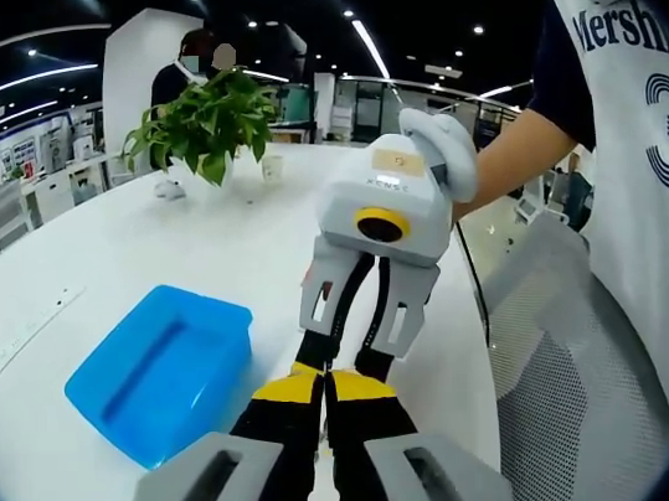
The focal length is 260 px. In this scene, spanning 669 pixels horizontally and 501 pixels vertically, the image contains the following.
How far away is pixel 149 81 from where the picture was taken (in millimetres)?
2083

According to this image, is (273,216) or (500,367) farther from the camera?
(273,216)

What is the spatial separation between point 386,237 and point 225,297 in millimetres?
257

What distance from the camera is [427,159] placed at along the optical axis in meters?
0.123

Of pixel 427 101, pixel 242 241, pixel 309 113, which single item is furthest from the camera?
pixel 427 101

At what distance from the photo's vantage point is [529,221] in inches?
69.39

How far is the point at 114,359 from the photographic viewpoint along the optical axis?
165mm

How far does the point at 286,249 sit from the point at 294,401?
35.6cm

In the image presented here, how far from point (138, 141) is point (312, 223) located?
451 millimetres

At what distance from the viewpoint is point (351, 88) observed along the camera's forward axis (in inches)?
221.19

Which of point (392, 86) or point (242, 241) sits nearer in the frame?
point (242, 241)

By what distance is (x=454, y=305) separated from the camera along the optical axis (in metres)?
0.331

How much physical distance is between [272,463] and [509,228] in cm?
347.2

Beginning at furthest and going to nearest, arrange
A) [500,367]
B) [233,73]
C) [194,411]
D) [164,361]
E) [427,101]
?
[427,101]
[233,73]
[500,367]
[164,361]
[194,411]

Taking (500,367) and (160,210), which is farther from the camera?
(160,210)

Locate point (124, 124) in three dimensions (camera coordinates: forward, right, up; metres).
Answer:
(2.106, -2.482, 1.537)

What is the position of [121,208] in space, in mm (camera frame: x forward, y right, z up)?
(563, -612, 124)

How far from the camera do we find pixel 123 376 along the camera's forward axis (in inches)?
6.77

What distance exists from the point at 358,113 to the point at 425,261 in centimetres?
666.1

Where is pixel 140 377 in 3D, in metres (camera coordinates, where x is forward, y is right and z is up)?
(0.183, -0.190, -0.126)

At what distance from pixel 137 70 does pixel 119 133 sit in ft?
2.754

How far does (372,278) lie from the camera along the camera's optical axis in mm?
378

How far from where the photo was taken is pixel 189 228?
47.6 centimetres
